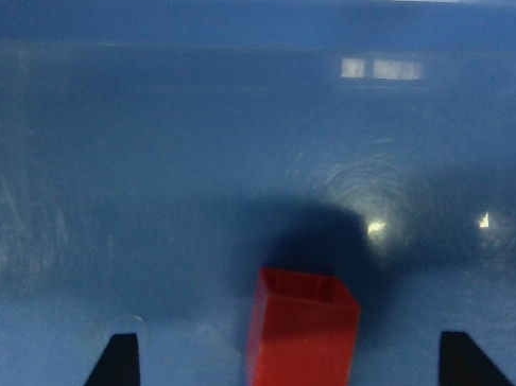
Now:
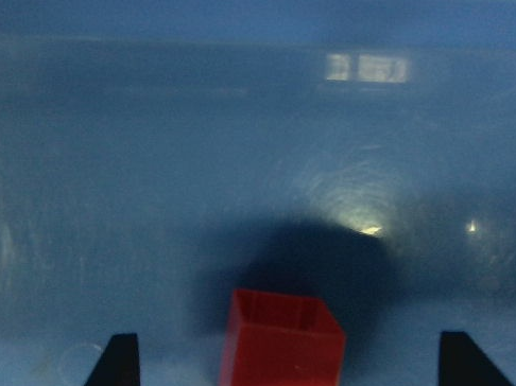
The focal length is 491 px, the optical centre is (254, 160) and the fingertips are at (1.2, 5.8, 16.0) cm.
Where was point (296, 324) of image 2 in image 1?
[316, 296]
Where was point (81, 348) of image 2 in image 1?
[125, 318]
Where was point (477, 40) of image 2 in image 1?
[481, 43]
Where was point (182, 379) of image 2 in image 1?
[214, 338]
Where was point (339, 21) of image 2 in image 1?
[350, 27]
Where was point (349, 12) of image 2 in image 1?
[361, 19]
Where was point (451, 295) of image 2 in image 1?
[458, 275]
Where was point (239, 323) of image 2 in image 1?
[265, 294]
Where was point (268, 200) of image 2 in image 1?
[290, 188]
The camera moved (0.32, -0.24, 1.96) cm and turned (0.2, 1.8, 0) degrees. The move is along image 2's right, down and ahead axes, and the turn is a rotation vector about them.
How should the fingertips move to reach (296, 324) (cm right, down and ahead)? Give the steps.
In image 1: (316, 296)
Lens distortion: small
With the camera's turn undone = (316, 296) rotated by (-0.2, -1.8, 0) degrees = (300, 297)
Disparity in y = 297 − 324 = -27 px
Pixels from centre = 297 − 160 = 137 px
Depth = (focal length × move down − pixels from centre × move ahead) ÷ disparity = (491 × (-0.24) − 137 × 1.96) ÷ (-27) = (-117.84 − 268.52) ÷ (-27) = -386.36 ÷ (-27) = 14.3 cm
Right of the camera = (x − centre x) × depth ÷ focal length = (296 − 254) × 14.3 ÷ 491 = 1.2 cm
Down from the camera = (y − centre y) × depth ÷ focal length = (324 − 160) × 14.3 ÷ 491 = 4.8 cm
From the fingertips = (right, down, depth) − fingertips = (1.2, 4.8, 14.3) − (1.2, 5.8, 16.0) = (0.0, -1.0, -1.7) cm
Between the fingers? maybe
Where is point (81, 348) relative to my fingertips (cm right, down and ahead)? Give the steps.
In image 1: (125, 318)
Lens distortion: small
With the camera's turn undone = (125, 318) rotated by (-0.2, -1.8, 0) degrees = (108, 321)
Disparity in x = 108 − 81 = 27 px
Pixels from centre = 108 − 254 = -146 px
Depth = (focal length × move right − pixels from centre × move ahead) ÷ disparity = (491 × 0.32 − (-146) × 1.96) ÷ 27 = (157.12 − (-286.16)) ÷ 27 = 443.28 ÷ 27 = 16.4 cm
Right of the camera = (x − centre x) × depth ÷ focal length = (81 − 254) × 16.4 ÷ 491 = -5.8 cm
Down from the camera = (y − centre y) × depth ÷ focal length = (348 − 160) × 16.4 ÷ 491 = 6.3 cm
From the fingertips = (right, down, depth) − fingertips = (-5.8, 6.3, 16.4) − (1.2, 5.8, 16.0) = (-7.0, 0.5, 0.4) cm
Between the fingers? no
